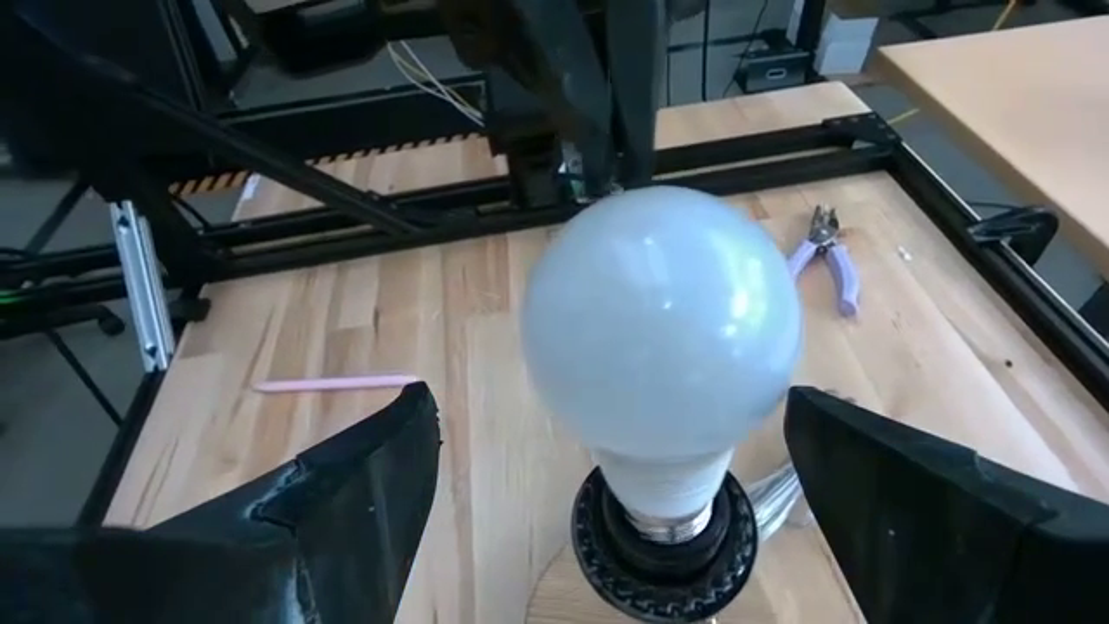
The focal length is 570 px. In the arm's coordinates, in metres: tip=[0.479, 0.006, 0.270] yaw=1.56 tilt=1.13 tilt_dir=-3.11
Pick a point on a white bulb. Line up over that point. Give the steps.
White bulb: pixel (661, 323)
Where the gripper would land: (617, 409)
Offset right in the picture ≈ 0.007 m
Offset up in the picture ≈ -0.006 m, ignoring height (the point only appears above the landing spot because of the viewpoint)
Picture right, in the arm's axes = (cos(yaw), sin(yaw)) = (cos(1.56), sin(1.56)) = (0.011, 1.000)
Picture up, in the arm's axes = (-sin(yaw), cos(yaw)) = (-1.000, 0.011)
Move = offset right · picture right + offset up · picture up = 0.007 · (0.011, 1.000) + (-0.006) · (-1.000, 0.011) = (0.006, 0.007) m
Goal = tip + move = (0.479, 0.006) + (0.006, 0.007) = (0.485, 0.013) m
Length of the move = √(0.006² + 0.007²) = 0.009 m
Lined up before the move (within 0.02 m)? 0.009 < 0.02, so yes
